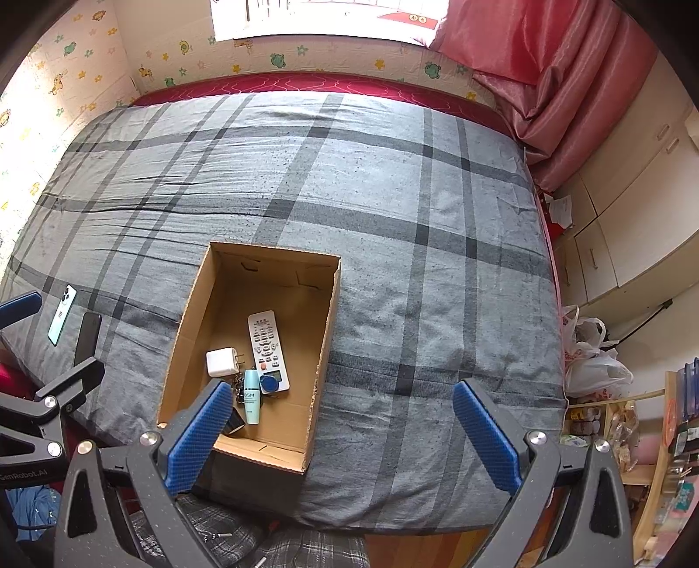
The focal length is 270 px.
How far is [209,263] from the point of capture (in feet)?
1.260

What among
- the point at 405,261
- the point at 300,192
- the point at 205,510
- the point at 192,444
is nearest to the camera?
the point at 192,444

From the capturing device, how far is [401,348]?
44.6 centimetres

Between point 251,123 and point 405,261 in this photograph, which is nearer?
point 405,261

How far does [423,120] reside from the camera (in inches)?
26.49

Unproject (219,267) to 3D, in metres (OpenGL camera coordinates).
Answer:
(-0.207, 0.058, -0.409)

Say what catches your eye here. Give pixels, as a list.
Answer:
- dark slab (88, 337)

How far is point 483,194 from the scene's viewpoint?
1.943 feet

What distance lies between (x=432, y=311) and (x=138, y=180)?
0.886 m

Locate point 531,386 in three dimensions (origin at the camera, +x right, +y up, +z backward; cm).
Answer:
(36.3, -16.2, -41.2)

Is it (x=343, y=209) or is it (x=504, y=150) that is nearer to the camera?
(x=343, y=209)

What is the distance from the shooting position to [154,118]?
2.228 feet

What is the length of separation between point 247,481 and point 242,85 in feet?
4.398

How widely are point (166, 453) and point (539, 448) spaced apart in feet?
0.408

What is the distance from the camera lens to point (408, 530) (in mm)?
325

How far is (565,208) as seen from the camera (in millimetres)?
976

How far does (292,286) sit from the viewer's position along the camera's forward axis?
1.558ft

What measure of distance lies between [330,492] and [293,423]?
131 mm
